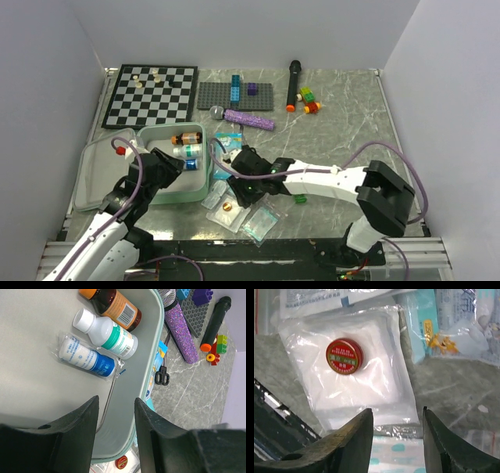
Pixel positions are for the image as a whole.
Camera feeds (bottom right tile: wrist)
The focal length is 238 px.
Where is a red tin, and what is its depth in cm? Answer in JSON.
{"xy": [346, 356], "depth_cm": 15.9}
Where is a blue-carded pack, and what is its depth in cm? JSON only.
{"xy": [491, 301], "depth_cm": 13.7}
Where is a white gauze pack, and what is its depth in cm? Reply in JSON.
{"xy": [359, 392], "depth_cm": 17.4}
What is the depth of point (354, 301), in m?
0.15
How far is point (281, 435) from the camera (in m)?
0.24
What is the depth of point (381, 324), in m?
0.16
